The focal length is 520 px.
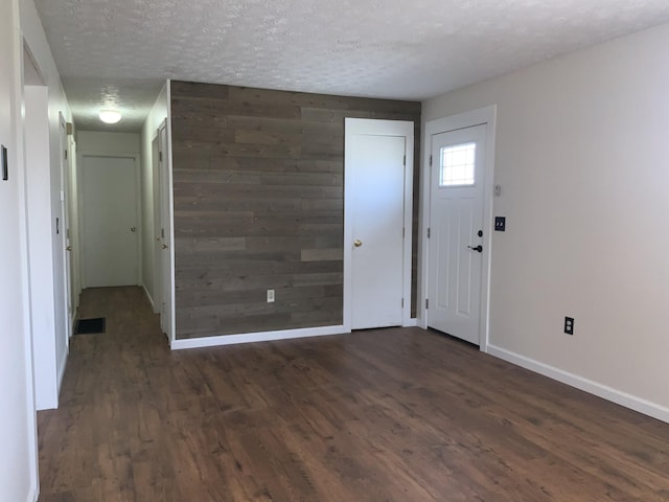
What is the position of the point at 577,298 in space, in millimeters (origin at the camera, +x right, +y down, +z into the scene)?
(1749, 342, 3760)

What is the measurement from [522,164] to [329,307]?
2.30 metres

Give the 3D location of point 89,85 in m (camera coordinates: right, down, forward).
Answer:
(-2.27, -1.53, 4.84)

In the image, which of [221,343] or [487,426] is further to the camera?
[221,343]

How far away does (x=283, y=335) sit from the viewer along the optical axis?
5141mm

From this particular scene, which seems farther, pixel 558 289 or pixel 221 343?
pixel 221 343

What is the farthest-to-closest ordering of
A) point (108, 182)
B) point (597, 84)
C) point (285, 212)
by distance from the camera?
point (108, 182)
point (285, 212)
point (597, 84)

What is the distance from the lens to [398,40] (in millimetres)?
3402

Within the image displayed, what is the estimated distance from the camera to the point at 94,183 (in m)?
8.08

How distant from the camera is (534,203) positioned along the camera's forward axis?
13.4 feet

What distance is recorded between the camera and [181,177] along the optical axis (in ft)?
15.4

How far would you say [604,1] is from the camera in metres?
2.75

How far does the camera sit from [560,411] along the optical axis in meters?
3.35

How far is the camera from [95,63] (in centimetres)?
405

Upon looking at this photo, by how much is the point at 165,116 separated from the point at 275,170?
3.61 feet

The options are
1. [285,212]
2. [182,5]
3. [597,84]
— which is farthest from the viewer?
[285,212]

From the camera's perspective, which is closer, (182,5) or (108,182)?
(182,5)

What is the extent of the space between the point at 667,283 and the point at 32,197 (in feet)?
13.2

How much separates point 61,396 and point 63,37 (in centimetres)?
240

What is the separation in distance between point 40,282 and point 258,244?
202cm

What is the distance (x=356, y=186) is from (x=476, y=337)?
188 centimetres

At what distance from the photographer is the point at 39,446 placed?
2.84 m

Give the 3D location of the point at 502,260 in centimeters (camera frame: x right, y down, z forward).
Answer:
(143, 8, 444)
